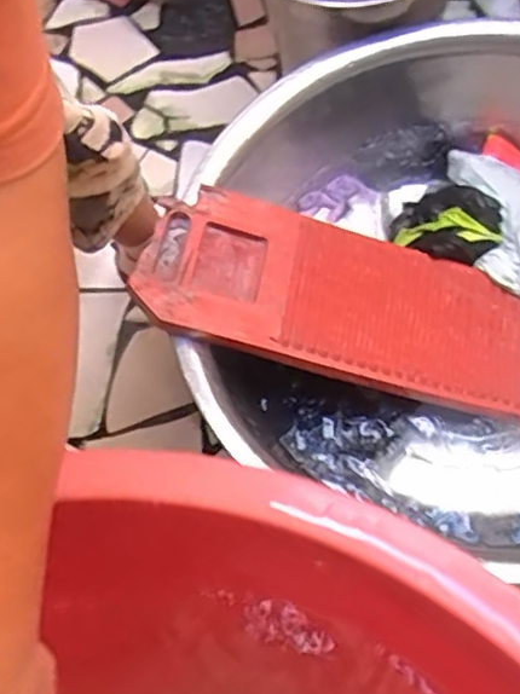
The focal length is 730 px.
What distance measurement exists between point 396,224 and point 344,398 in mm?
285

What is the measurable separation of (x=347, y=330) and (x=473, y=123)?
448 mm

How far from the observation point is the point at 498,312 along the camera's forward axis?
915 millimetres

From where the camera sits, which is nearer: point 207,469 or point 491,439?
point 207,469

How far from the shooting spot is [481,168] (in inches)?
40.12

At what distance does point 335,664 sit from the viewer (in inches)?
17.10

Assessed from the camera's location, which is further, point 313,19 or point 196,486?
point 313,19

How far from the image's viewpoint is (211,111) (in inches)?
49.96

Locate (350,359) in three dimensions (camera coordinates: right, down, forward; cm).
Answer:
(10.5, 1.5, 83.0)

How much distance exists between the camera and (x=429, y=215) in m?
0.990

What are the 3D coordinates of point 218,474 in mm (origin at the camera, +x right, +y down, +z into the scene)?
(-20, 65, 371)

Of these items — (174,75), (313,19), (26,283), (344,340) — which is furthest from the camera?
(174,75)

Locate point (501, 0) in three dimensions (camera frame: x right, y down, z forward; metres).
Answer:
(0.447, -0.638, 1.321)

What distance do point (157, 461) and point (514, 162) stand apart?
0.868 metres

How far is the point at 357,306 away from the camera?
0.867 m

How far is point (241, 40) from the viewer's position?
4.343 ft

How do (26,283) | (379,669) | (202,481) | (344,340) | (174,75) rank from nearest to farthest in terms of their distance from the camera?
(26,283), (202,481), (379,669), (344,340), (174,75)

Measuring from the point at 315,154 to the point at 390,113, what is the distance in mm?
128

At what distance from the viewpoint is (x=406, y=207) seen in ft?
3.384

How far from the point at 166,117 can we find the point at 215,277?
1.751 feet

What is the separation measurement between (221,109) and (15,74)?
1.080 meters

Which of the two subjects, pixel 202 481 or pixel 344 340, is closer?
pixel 202 481

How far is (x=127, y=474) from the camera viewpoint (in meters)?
0.379
